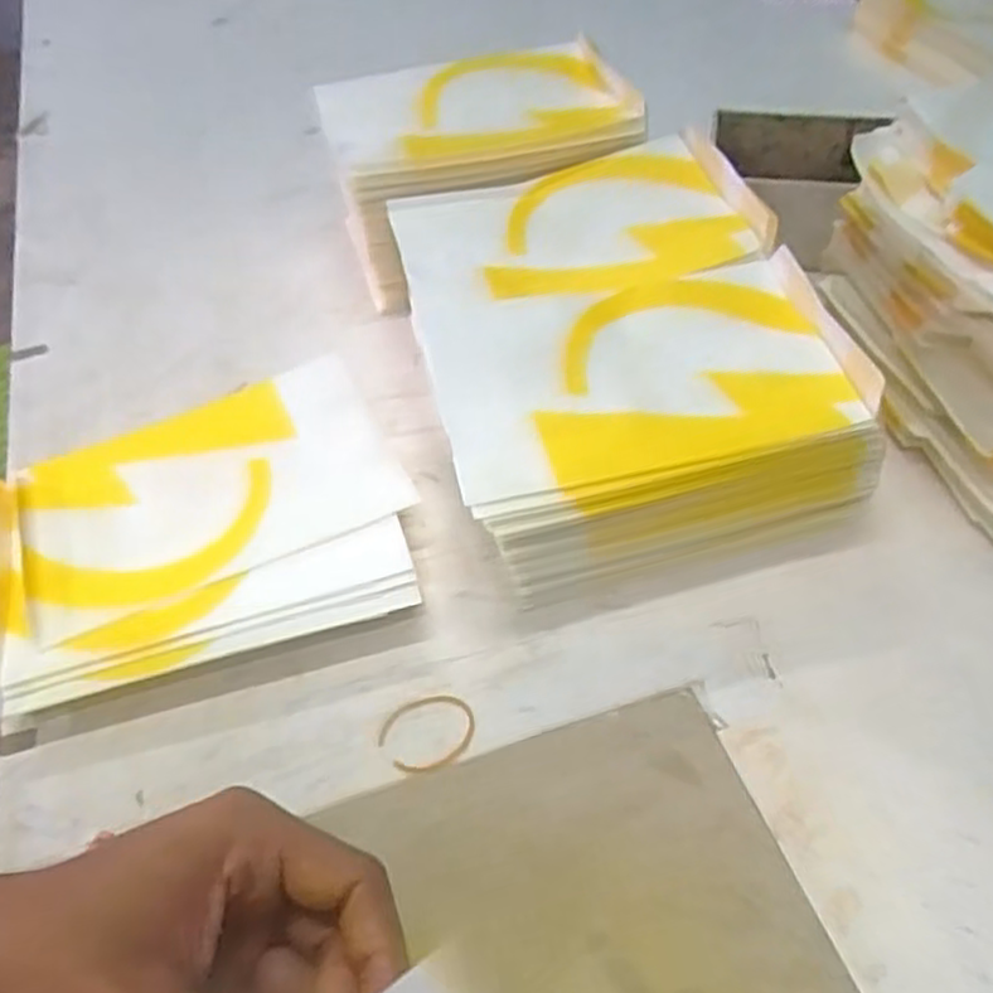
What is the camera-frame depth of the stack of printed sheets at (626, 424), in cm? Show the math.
Edge pixels: (459, 489), (883, 380)
Real span across the view ≈ 20.9 cm
Span in the image = √((883 - 459)² + (489 - 380)²) = 438 px
Focal length ≈ 870 px
Distance from the camera = focal length × real span / span in the image = 870 × 20.9 / 438 = 41.5 cm
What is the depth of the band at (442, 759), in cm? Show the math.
Edge pixels: (378, 734), (475, 734)
Real span across the view ≈ 4.0 cm
Span in the image = 475 - 378 = 97 px
Distance from the camera = focal length × real span / span in the image = 870 × 4.0 / 97 = 35.9 cm
